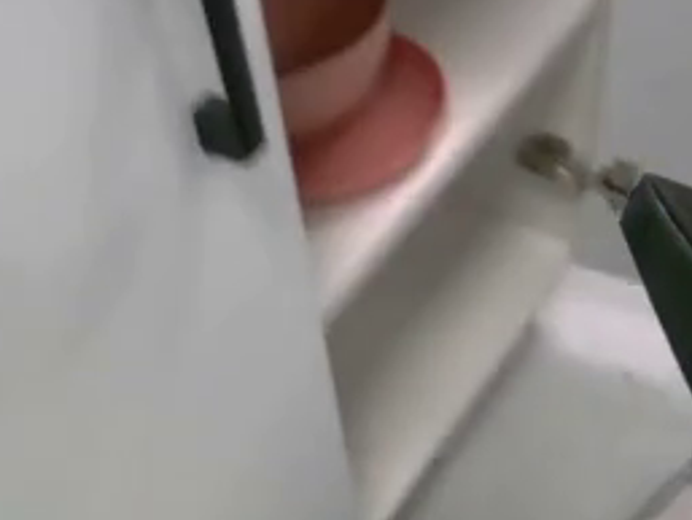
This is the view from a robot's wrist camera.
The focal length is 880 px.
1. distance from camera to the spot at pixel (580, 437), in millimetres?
Approximately 866mm.
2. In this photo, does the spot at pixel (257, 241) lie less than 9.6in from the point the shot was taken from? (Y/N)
N
